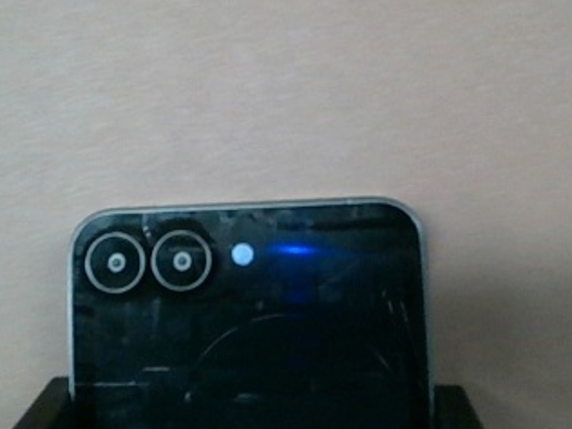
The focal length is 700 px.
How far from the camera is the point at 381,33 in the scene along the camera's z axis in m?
0.154

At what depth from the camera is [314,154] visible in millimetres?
155

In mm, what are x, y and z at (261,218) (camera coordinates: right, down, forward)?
(-5, 0, 146)

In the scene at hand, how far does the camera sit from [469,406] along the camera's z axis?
140 mm

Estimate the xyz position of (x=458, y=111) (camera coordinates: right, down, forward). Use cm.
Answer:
(3.8, -2.3, 15.3)

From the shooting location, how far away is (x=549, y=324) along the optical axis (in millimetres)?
151

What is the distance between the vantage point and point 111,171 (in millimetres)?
159

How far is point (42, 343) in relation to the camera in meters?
0.160

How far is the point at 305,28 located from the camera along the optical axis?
15.6cm

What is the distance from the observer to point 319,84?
0.155m

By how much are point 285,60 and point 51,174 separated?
59mm

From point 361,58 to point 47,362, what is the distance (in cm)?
9.7

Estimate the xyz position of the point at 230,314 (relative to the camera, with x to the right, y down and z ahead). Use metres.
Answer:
(-0.011, 0.020, 0.147)

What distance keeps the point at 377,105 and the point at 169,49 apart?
0.049 m

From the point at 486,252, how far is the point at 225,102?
0.218ft

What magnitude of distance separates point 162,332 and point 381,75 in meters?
0.073

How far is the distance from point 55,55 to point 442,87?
0.089 meters

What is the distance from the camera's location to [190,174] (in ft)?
0.516
